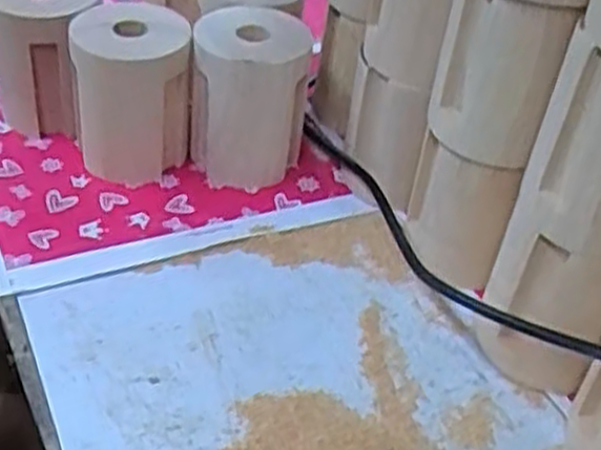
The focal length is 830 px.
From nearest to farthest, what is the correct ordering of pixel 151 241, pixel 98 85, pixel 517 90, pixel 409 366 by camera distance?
pixel 517 90 < pixel 409 366 < pixel 151 241 < pixel 98 85

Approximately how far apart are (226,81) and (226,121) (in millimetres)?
34

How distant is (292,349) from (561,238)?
16.2cm

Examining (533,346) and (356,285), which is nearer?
(533,346)

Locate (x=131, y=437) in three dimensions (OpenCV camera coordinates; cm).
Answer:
(-8.7, 11.0, 42.5)

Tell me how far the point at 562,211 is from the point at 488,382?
11.8cm

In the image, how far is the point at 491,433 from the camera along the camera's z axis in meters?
0.455

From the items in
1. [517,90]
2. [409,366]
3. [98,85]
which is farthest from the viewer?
[98,85]

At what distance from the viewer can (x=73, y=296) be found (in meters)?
0.496

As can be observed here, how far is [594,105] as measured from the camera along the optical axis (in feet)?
1.260

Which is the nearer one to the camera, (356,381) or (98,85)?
(356,381)

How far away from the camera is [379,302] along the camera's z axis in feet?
1.735

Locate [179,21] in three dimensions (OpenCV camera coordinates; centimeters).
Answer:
(-8.1, -13.7, 55.4)

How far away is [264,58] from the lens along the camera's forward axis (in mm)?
555

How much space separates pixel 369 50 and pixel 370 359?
0.202 metres

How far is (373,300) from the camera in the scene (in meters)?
0.529

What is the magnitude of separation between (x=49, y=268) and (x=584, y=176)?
31.2 centimetres

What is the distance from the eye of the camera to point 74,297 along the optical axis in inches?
19.51

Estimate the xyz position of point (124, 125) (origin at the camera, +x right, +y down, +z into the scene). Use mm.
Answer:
(-151, -86, 708)

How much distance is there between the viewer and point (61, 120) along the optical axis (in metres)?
0.623

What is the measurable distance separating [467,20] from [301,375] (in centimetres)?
21.3

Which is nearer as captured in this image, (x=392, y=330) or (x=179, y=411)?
(x=179, y=411)

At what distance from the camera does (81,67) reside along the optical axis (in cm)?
55.0
